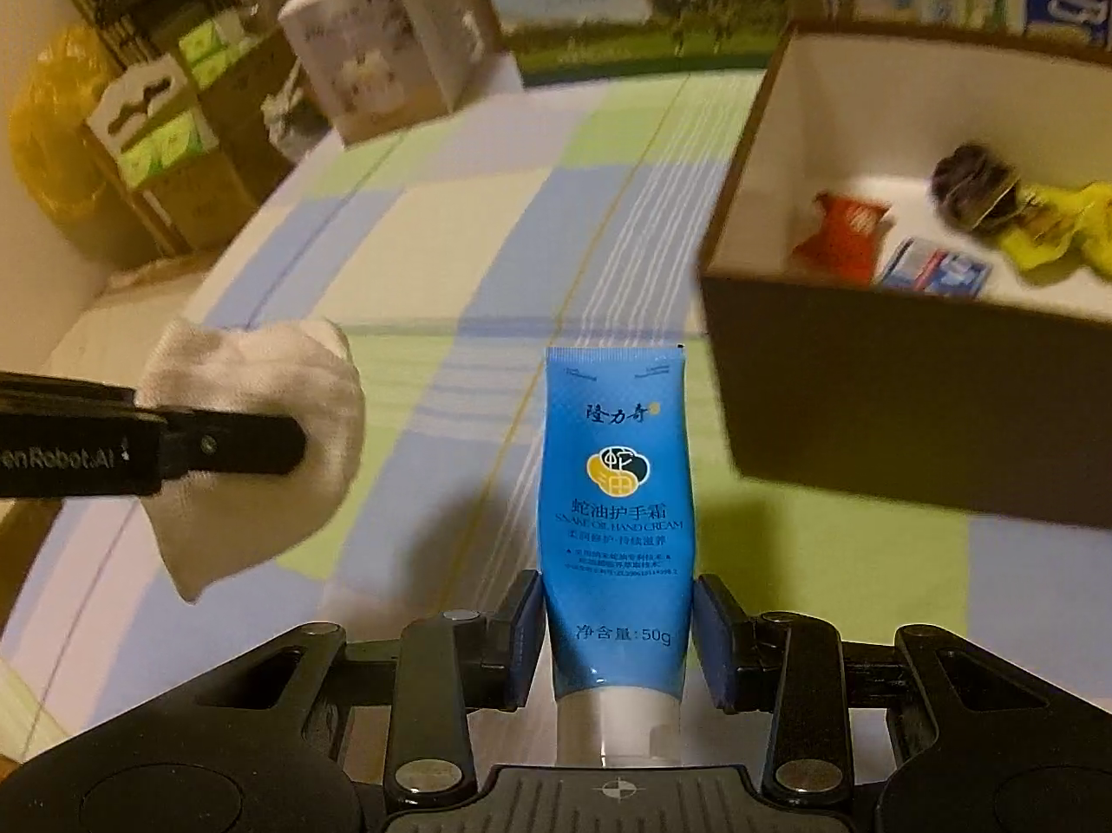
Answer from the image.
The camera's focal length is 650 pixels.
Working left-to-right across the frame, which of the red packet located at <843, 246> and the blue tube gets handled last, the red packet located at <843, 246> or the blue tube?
The red packet.
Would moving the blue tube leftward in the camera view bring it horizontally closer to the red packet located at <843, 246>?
No.
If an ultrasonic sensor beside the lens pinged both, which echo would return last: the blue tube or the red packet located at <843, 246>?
The red packet.
